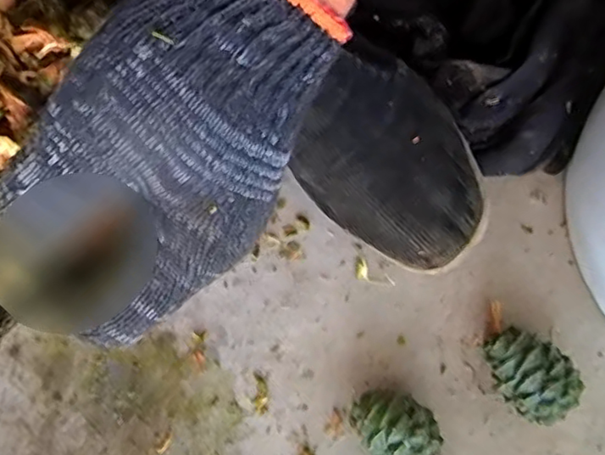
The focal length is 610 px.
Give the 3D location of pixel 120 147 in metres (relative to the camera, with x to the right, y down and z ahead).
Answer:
(-0.052, -0.023, 0.173)

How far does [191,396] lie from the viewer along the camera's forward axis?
1.192 feet

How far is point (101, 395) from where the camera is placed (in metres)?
0.36

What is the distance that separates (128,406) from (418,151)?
0.746ft

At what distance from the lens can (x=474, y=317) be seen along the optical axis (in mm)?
371

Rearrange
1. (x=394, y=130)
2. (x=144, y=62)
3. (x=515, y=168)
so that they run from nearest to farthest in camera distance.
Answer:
(x=144, y=62) < (x=394, y=130) < (x=515, y=168)

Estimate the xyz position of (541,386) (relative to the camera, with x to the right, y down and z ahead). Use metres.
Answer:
(0.126, 0.083, 0.320)

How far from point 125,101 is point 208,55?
1.05 inches

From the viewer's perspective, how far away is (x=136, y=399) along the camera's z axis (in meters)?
0.36

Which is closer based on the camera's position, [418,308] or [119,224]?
[119,224]

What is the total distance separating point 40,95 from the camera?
400 mm

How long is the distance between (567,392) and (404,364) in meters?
0.09

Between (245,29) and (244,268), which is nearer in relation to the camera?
(245,29)

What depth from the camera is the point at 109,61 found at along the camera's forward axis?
17.3 centimetres

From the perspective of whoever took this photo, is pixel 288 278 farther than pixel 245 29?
Yes

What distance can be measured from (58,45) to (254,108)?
0.27 meters

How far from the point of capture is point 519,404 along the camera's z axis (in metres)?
0.33

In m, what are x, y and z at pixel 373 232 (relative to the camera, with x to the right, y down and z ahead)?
(0.041, 0.003, 0.355)

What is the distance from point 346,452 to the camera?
35.2 cm

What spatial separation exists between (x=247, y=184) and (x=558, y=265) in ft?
0.86

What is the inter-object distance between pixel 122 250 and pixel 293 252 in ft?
0.66

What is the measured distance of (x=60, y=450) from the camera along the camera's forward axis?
35.8cm

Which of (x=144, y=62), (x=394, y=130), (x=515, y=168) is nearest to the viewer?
(x=144, y=62)
